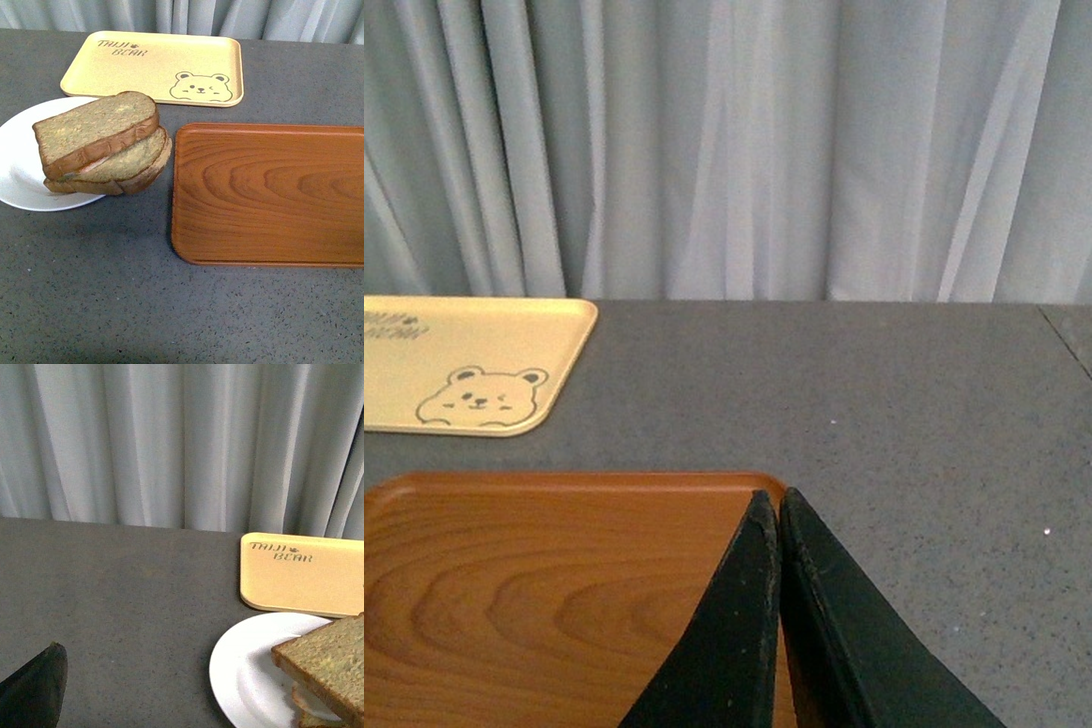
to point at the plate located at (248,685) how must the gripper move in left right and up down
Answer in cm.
right: 6.3 centimetres, then down: 22.6 centimetres
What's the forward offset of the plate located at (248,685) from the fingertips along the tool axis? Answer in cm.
20.8 centimetres
